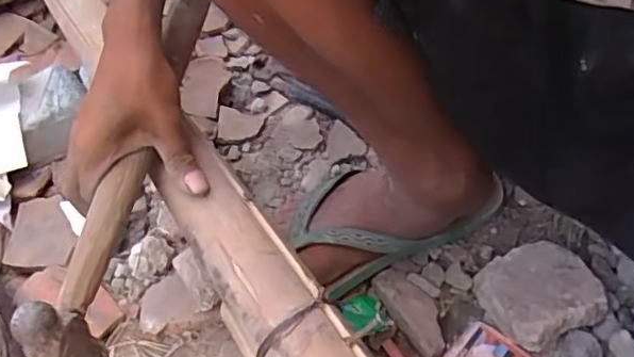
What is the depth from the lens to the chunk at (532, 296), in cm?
50.6
